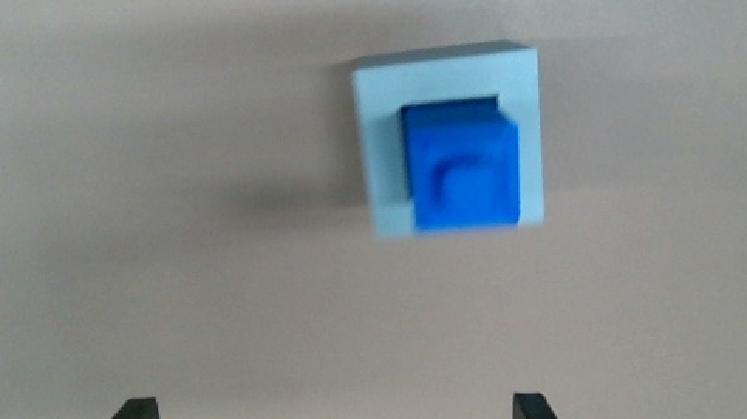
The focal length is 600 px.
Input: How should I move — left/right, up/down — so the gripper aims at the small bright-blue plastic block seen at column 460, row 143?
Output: 2 in right, 2 in up
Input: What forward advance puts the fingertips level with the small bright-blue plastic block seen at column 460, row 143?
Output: approx. 5 in
